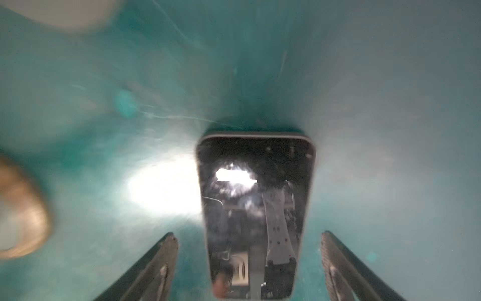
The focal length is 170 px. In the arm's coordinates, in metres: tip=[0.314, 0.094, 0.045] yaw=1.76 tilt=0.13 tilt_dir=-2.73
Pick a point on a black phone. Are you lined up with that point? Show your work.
Black phone: at (256, 168)
Going straight down, the gripper lands at: (246, 206)
Offset right in the picture: about 0.006 m
Offset up in the picture: about 0.028 m
Picture right, in the arm's axes = (cos(yaw), sin(yaw)) = (cos(1.76), sin(1.76)) = (-0.188, 0.982)
Picture up, in the arm's axes = (-sin(yaw), cos(yaw)) = (-0.982, -0.188)
Move = offset right * picture right + offset up * picture up = 0.006 * (-0.188, 0.982) + 0.028 * (-0.982, -0.188) = (-0.029, 0.001) m
New position = tip + move = (0.314, 0.094) + (-0.029, 0.001) = (0.285, 0.095) m
Length of the move = sqrt((-0.029)^2 + 0.001^2) = 0.029 m
Lined up (within 0.02 m)? 0.029 >= 0.02, so no
